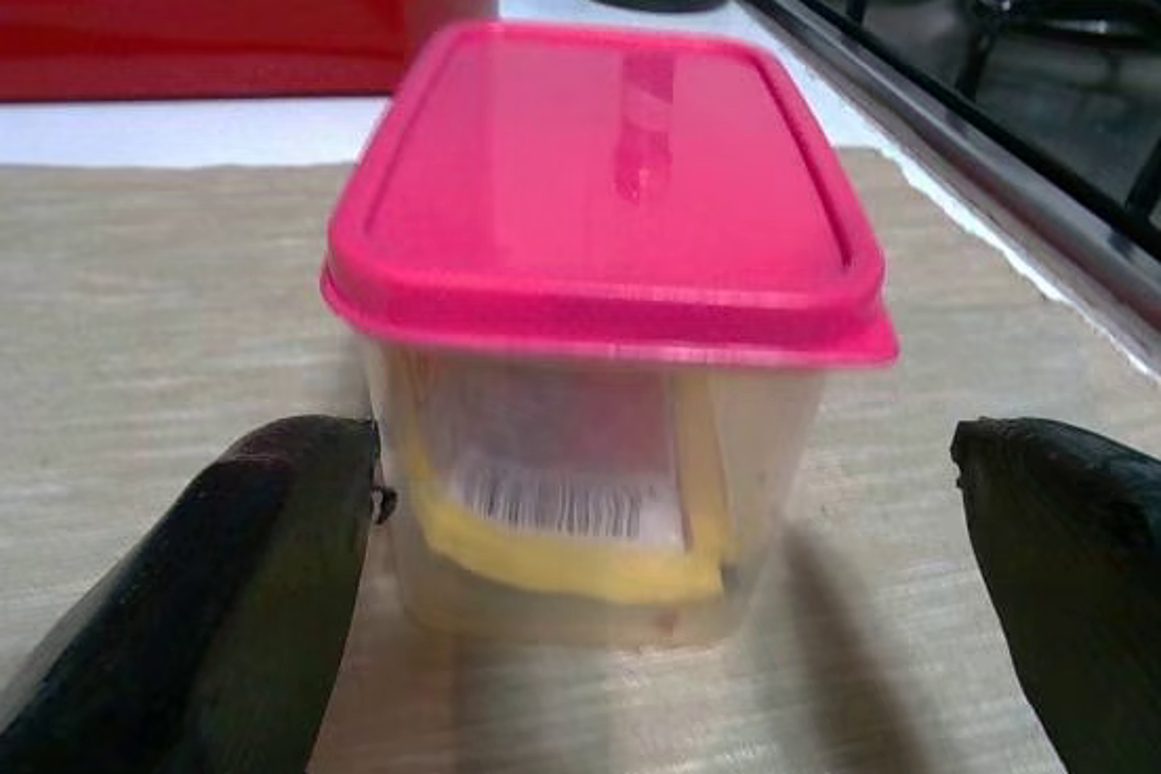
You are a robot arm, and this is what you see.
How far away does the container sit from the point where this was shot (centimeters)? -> 8.6 cm from the camera.
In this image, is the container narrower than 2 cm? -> no
